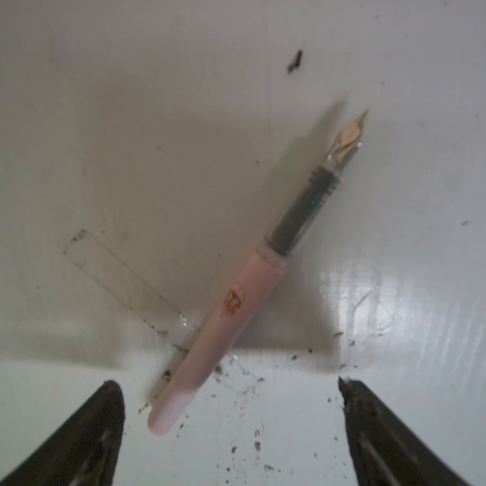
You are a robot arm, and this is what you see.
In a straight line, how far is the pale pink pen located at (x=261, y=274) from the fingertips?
4.3 cm

